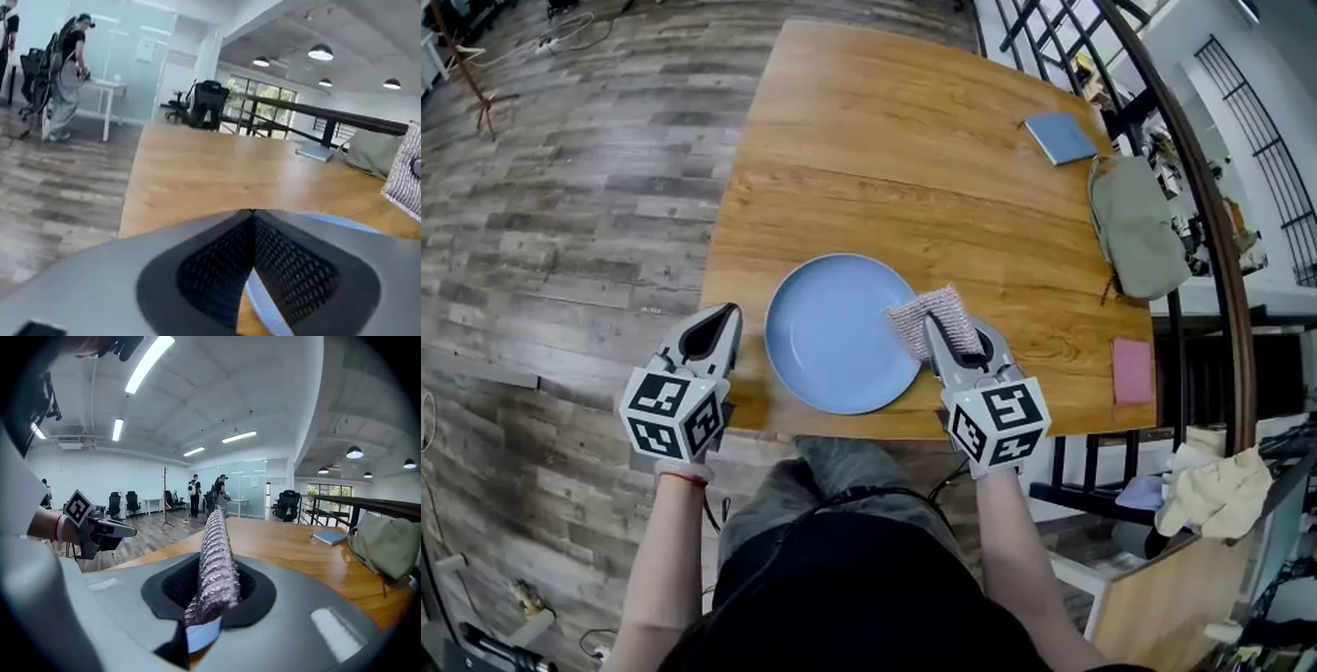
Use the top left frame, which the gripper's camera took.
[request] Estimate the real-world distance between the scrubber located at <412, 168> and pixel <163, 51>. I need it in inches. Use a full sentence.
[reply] Measured in 3D, the distance from the scrubber located at <412, 168> to pixel <163, 51> is 163.3 inches.
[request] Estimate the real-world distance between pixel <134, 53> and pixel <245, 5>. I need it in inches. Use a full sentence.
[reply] Measured in 3D, the distance from pixel <134, 53> to pixel <245, 5> is 89.3 inches.
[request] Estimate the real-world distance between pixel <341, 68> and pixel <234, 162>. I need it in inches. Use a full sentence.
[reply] Measured in 3D, the distance from pixel <341, 68> to pixel <234, 162> is 249.7 inches.
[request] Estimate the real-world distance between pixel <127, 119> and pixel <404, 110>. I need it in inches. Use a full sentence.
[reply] Measured in 3D, the distance from pixel <127, 119> to pixel <404, 110> is 274.7 inches.
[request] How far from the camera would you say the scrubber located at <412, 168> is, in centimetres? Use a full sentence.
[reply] The scrubber located at <412, 168> sits 17.6 centimetres from the camera.
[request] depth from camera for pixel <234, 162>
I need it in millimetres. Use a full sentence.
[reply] Looking through the camera, pixel <234, 162> is about 584 millimetres away.
